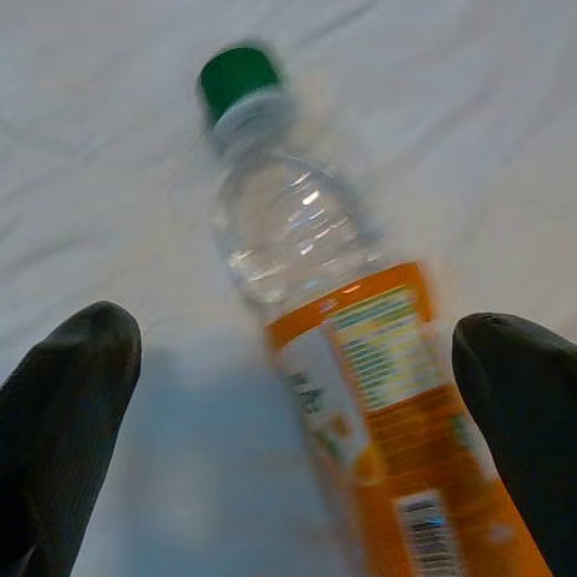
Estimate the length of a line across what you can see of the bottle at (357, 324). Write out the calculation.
Real span ≈ 4.9 cm
Edges: (274, 360), (427, 295)
Span in the image = √((427 − 274)² + (360 − 295)²) = 166 px
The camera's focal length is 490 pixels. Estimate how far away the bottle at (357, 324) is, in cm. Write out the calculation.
Distance from the camera = focal length × real span / span in the image = 490 × 4.9 / 166 = 14.5 cm
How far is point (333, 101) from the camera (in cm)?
19.7
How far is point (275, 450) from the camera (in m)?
0.17
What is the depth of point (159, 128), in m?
0.19
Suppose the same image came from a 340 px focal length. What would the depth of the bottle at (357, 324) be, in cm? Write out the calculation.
Distance from the camera = focal length × real span / span in the image = 340 × 4.9 / 166 = 10.0 cm
